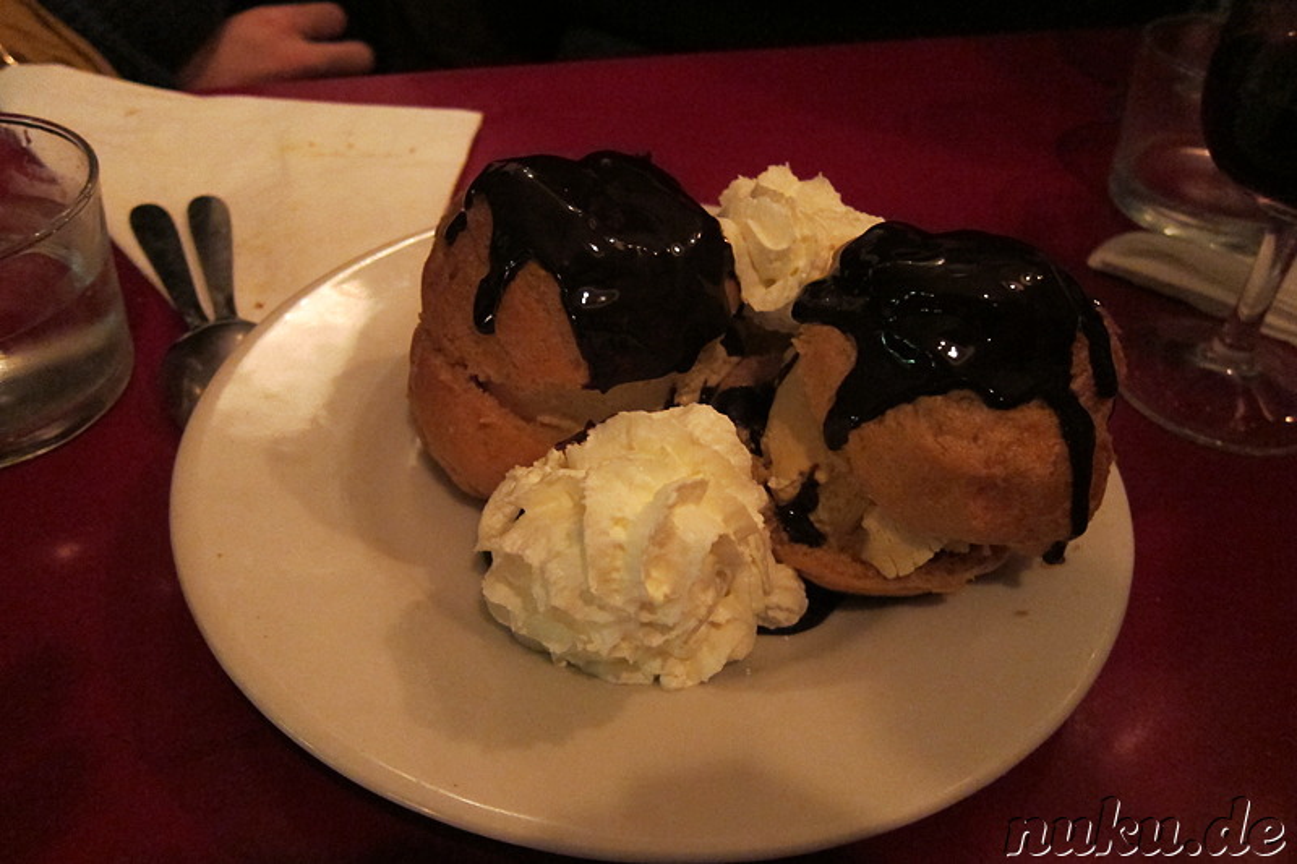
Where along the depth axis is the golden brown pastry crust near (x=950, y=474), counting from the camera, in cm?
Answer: Its depth is about 31.0 centimetres.
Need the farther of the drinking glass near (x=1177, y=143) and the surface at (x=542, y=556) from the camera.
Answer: The drinking glass near (x=1177, y=143) is deeper.
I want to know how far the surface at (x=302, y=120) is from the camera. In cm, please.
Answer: About 54.4 centimetres from the camera.
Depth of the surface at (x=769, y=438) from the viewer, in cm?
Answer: That's 34.7 centimetres.
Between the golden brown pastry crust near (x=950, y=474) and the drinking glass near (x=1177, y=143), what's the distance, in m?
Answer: That's roughly 0.311 metres.
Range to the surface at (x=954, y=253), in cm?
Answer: Close to 31.4 centimetres.
